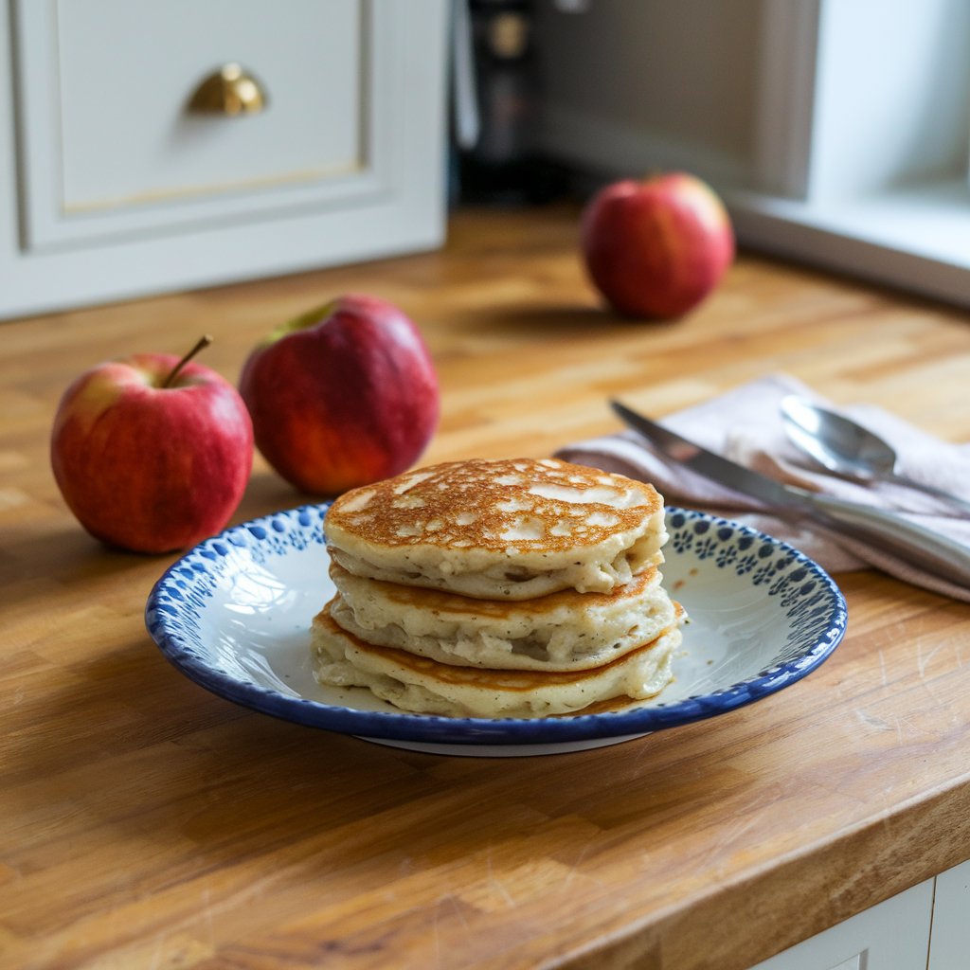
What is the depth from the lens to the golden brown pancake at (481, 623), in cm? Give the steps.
Edges: (329, 612), (676, 619)
Real size parallel to the image plane ≈ 11.3 cm
Apparent size = sqrt((676 - 329)^2 + (619 - 612)^2) = 347 px
Focal length ≈ 2670 px
Depth = focal length * real size / apparent size = 2670 * 11.3 / 347 = 86.9 cm
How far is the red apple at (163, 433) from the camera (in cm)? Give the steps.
Edges: (153, 354), (153, 555)
Real size parallel to the image plane ≈ 7.7 cm
Apparent size = 555 - 354 = 201 px
Depth = focal length * real size / apparent size = 2670 * 7.7 / 201 = 102.3 cm
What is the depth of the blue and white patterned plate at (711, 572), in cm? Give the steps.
Edges: (145, 625), (845, 634)
Real size parallel to the image plane ≈ 24.2 cm
Apparent size = sqrt((845 - 145)^2 + (634 - 625)^2) = 700 px
Depth = focal length * real size / apparent size = 2670 * 24.2 / 700 = 92.3 cm
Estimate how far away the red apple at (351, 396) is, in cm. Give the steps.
Edges: (253, 430), (434, 368)
Real size parallel to the image plane ≈ 7.8 cm
Apparent size = sqrt((434 - 253)^2 + (430 - 368)^2) = 191 px
Depth = focal length * real size / apparent size = 2670 * 7.8 / 191 = 109.0 cm
